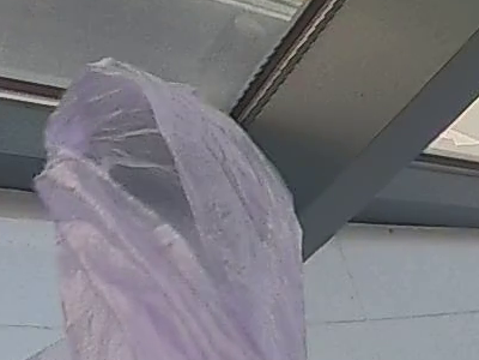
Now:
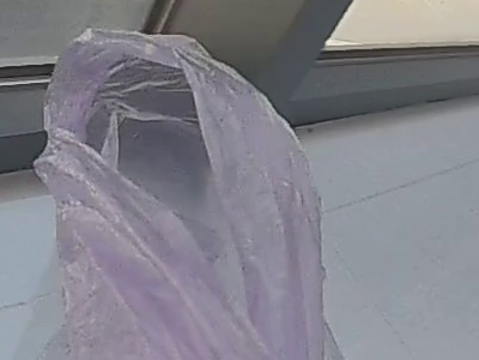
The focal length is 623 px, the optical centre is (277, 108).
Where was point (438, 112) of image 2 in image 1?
out of view
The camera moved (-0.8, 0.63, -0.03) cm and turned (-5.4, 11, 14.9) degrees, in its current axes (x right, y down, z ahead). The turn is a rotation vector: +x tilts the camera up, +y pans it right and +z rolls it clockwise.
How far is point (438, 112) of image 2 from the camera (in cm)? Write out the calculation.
Match in image 1: out of view, so can't triangulate
Estimated depth ≈ 108.5 cm
